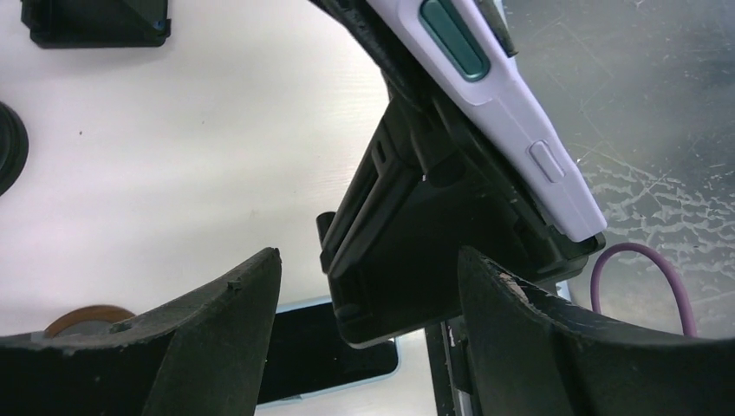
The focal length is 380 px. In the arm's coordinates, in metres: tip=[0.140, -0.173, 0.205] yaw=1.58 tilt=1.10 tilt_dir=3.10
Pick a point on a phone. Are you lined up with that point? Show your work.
Phone: pixel (315, 366)
Where the gripper would land if lowered vertically: (368, 256)
Offset right in the image: about -0.032 m
Offset up in the image: about -0.074 m
Image right, in the arm's axes = (cos(yaw), sin(yaw)) = (cos(1.58), sin(1.58)) = (-0.009, 1.000)
Image up, in the arm's axes = (-sin(yaw), cos(yaw)) = (-1.000, -0.009)
Move = offset right * image right + offset up * image up = -0.032 * (-0.009, 1.000) + (-0.074) * (-1.000, -0.009) = (0.074, -0.031) m
New position = tip + move = (0.140, -0.173) + (0.074, -0.031) = (0.214, -0.204) m
Length of the move = sqrt(0.074^2 + (-0.031)^2) = 0.080 m
Lined up (within 0.02 m)? 0.080 >= 0.02, so no
